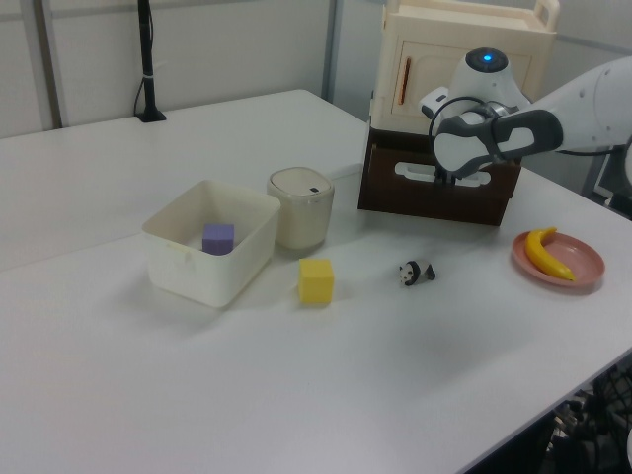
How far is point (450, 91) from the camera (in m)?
1.046
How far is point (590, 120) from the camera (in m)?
0.768
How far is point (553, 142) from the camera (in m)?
0.809
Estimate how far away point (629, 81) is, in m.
0.710
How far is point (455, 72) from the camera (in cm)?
101.9
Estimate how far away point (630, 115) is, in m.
0.715
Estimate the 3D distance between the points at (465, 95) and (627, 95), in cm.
33.2
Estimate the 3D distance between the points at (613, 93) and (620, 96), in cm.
1.1
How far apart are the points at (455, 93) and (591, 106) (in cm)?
30.2
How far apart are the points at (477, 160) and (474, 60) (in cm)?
17.5
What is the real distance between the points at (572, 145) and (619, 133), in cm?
7.1
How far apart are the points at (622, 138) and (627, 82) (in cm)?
7.4
